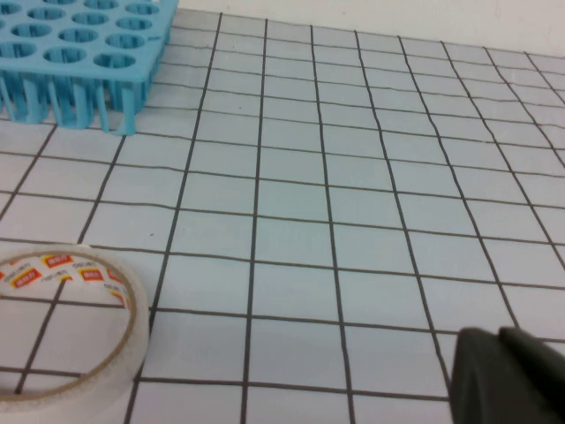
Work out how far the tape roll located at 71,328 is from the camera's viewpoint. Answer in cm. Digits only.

25.5

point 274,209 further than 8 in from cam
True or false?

true

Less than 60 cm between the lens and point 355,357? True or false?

true

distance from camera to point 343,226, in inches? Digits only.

13.4

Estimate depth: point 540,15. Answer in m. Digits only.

0.590

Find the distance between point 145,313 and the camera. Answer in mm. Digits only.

246

